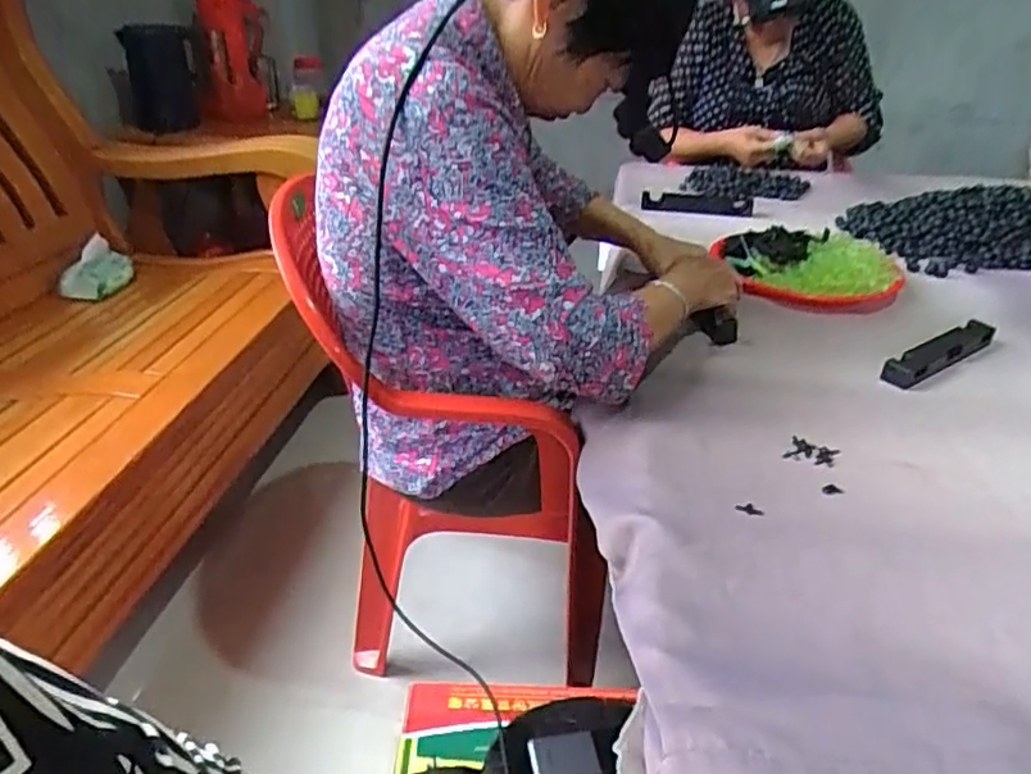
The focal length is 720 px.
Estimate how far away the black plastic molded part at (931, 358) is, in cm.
82.5
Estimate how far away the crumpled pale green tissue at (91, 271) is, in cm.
159.0
